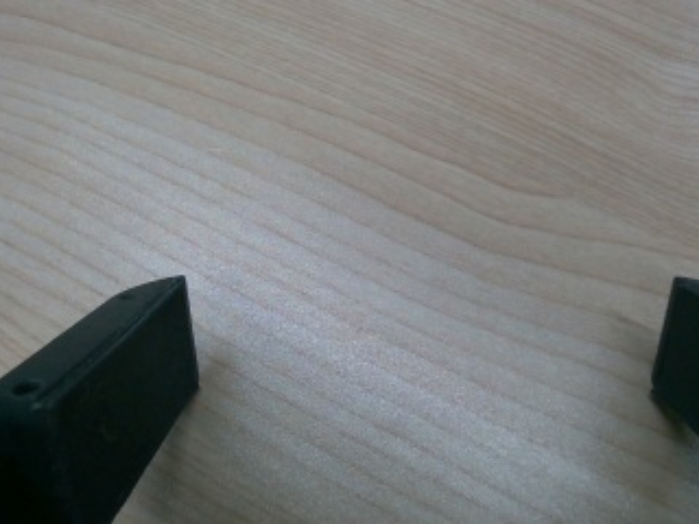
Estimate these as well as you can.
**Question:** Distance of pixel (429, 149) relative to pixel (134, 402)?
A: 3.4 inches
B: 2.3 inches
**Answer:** A

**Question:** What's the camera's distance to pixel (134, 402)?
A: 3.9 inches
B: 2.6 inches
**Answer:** B

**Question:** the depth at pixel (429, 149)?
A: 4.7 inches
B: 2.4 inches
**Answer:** A

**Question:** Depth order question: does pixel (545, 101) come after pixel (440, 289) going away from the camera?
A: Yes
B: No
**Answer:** A

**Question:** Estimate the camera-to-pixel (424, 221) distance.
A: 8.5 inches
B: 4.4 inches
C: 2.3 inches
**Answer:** B

